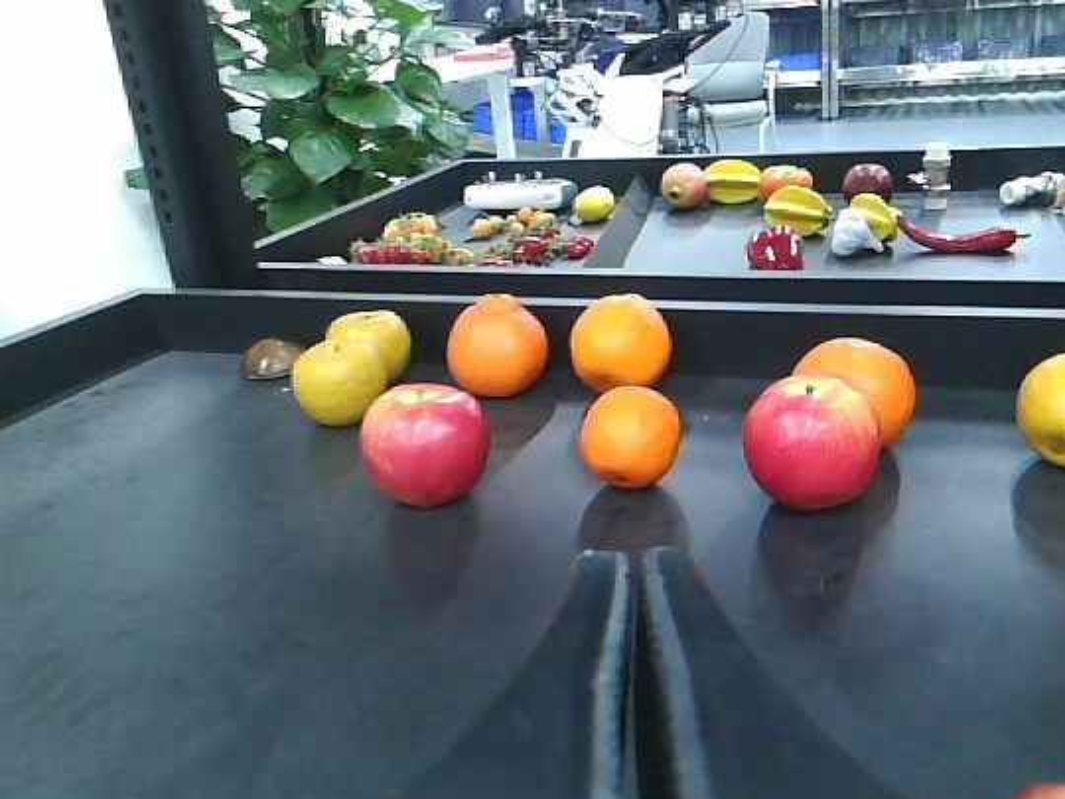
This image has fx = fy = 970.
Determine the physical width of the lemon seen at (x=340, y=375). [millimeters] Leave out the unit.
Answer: 79
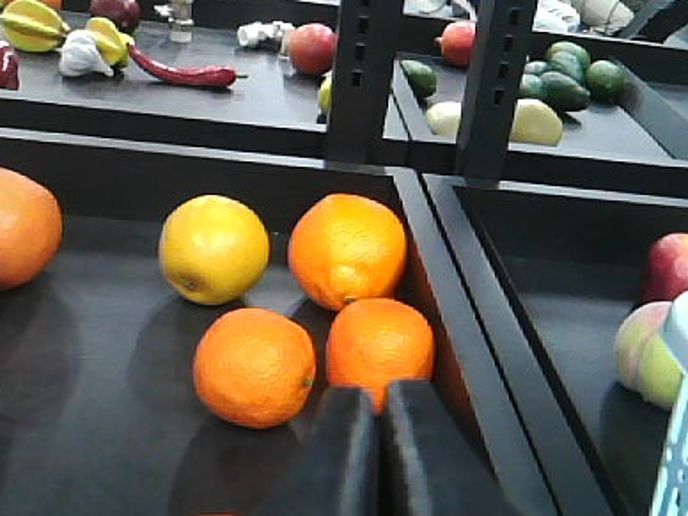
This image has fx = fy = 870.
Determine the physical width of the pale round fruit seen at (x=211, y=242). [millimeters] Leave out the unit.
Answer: 82
